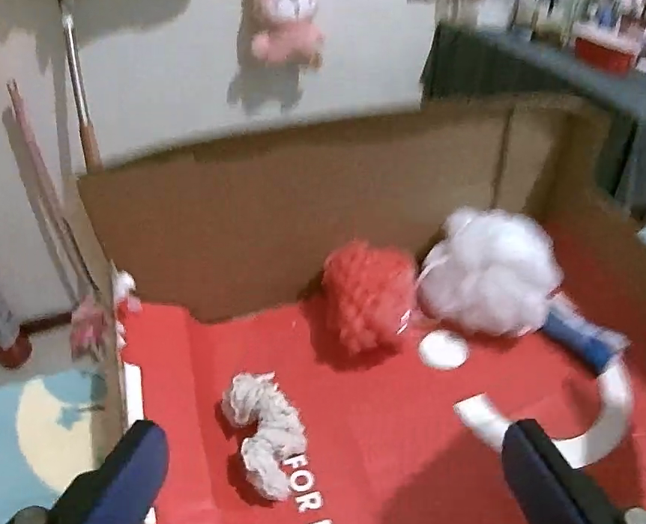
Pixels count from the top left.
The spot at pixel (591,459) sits 22.3 centimetres from the camera.
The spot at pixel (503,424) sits 24.6 centimetres from the camera.
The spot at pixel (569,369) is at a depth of 27.8 centimetres.
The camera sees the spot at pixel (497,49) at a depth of 88.9 centimetres.
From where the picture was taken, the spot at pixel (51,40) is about 80.8 centimetres away.
